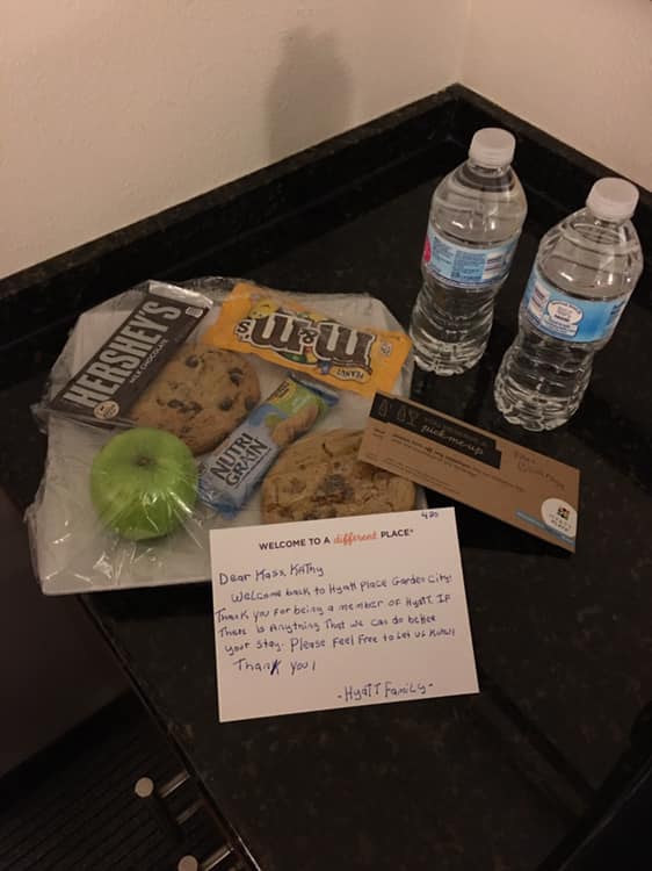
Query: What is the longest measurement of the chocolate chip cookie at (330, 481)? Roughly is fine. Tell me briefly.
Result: Approximately 92 millimetres.
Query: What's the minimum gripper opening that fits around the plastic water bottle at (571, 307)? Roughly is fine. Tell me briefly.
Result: Around 62 millimetres across.
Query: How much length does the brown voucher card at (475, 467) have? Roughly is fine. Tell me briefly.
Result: Somewhere around 142 millimetres.
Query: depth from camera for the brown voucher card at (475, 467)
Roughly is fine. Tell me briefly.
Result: Somewhere near 733 millimetres.
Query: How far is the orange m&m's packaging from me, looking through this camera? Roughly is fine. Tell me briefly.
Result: I'd say 804 millimetres.
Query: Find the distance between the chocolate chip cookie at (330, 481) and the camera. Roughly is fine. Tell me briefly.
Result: Approximately 730 millimetres.
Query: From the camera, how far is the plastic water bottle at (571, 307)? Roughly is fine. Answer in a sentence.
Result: The camera is 720 millimetres from the plastic water bottle at (571, 307).
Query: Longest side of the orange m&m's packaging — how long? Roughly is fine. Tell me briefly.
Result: Roughly 127 millimetres.
